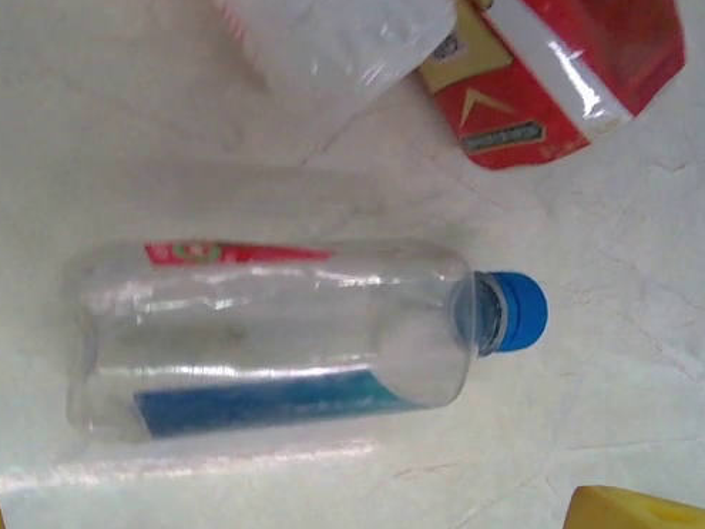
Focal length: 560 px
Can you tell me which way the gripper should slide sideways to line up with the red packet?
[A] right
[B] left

[A] right

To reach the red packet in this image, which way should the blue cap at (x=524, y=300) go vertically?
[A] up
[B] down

[A] up

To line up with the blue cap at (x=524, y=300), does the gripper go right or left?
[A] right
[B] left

[A] right

